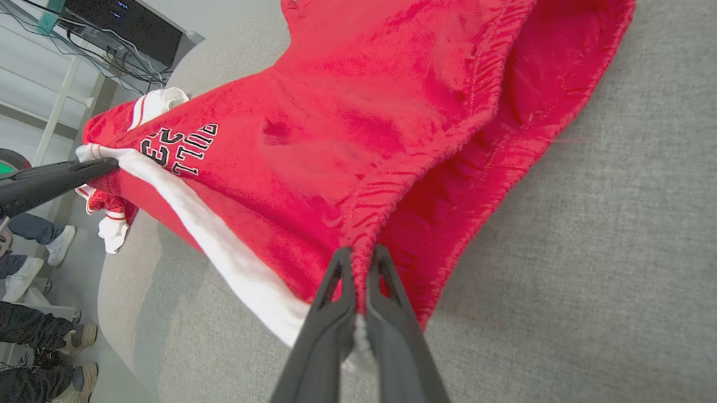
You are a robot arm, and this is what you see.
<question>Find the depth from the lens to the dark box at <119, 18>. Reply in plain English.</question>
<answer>56.5in, roughly.</answer>
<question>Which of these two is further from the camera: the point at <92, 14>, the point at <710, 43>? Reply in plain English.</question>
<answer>The point at <92, 14> lies farther out.</answer>
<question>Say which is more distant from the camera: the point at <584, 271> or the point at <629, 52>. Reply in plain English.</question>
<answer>Probably the point at <629, 52>.</answer>
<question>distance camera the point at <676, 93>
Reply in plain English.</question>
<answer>The point at <676, 93> sits about 6.2in away.</answer>
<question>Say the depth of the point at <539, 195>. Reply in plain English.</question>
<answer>Estimated at 6.7in.</answer>
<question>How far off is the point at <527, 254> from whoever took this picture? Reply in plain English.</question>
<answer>Close to 6.5in.</answer>
